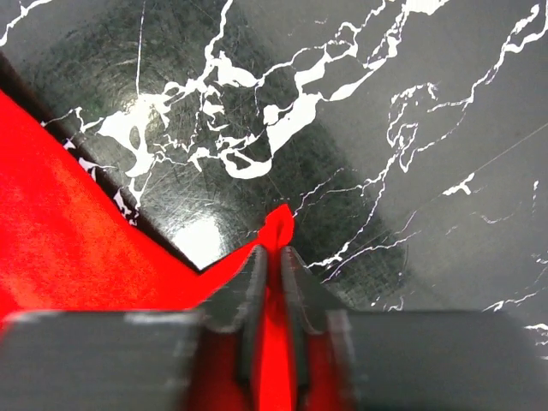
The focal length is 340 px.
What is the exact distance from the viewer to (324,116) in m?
0.146

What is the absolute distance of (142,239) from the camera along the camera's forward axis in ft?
0.491

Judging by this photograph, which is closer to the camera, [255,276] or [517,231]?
[255,276]

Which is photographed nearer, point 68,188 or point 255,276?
point 255,276

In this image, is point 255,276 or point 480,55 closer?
point 255,276

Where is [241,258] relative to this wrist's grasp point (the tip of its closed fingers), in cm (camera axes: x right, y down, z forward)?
(-1.5, 0.3, 0.5)

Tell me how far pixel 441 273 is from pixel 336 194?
65 millimetres

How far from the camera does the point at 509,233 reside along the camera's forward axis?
0.518ft

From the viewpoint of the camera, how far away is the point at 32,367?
0.031 metres

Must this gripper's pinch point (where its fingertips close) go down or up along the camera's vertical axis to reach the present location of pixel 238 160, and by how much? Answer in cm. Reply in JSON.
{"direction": "up", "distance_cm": 4.1}

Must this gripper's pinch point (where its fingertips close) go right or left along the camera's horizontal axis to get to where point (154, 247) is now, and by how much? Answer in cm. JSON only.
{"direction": "left", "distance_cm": 5.4}

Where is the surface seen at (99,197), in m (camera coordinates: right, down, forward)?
(-0.078, -0.005, 0.145)

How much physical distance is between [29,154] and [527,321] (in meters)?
0.243

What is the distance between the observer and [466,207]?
155 millimetres

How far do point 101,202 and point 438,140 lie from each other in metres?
0.152

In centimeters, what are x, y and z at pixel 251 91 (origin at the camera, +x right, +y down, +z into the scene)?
(-1.1, -5.0, 14.3)

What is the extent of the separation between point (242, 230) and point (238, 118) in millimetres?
49

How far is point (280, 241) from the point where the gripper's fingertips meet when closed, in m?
0.006

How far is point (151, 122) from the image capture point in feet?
0.470

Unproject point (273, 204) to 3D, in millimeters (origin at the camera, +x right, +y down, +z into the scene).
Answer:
(-2, -2, 151)

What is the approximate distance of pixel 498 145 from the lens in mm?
151

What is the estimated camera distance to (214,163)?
0.147 m

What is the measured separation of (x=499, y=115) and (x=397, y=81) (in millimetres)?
50

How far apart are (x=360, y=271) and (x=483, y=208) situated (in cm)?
6.4

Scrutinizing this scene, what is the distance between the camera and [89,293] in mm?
153
